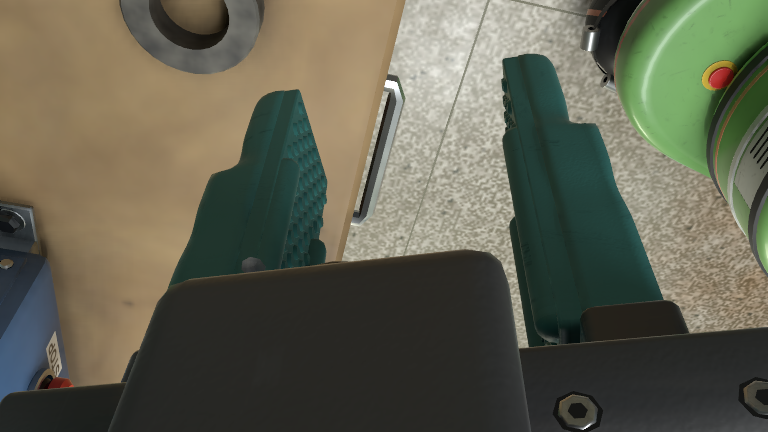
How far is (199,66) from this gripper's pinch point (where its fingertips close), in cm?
15.6

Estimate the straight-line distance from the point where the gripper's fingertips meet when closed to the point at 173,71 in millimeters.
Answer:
180

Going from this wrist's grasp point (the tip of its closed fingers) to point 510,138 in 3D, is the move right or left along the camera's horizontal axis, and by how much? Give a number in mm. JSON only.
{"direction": "right", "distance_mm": 18}

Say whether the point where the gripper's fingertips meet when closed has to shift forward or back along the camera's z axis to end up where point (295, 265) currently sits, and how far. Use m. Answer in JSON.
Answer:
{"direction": "back", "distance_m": 0.026}

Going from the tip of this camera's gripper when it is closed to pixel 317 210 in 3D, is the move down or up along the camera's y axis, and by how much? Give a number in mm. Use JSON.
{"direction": "down", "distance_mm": 20}

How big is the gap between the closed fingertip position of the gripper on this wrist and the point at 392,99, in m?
0.281

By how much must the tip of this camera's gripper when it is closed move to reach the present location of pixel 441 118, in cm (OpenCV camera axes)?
(10.8, -17.1, 115.4)

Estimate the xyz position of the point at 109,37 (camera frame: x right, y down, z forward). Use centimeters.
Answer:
(-12.0, -7.8, 28.9)

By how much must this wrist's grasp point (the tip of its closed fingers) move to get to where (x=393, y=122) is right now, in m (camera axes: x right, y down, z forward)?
(0.001, -0.041, 0.287)

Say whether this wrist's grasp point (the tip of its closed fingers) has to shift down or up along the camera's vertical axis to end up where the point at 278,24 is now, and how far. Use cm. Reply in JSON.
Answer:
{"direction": "up", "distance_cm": 6.0}

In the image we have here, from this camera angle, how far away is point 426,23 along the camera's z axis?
118.1 cm

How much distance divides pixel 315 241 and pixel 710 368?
9.1cm

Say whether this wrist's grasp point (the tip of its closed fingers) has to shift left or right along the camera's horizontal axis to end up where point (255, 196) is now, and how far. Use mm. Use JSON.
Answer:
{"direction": "left", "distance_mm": 29}

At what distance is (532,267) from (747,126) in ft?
2.983

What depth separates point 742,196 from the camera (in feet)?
2.896

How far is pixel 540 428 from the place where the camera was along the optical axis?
0.217 feet

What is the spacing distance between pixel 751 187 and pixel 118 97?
806mm

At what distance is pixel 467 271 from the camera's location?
0.054 meters

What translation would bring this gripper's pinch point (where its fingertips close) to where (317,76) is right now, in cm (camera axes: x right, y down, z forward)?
(-3.6, -4.1, 14.2)

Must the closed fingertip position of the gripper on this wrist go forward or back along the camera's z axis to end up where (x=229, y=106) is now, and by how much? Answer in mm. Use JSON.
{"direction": "forward", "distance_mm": 154}
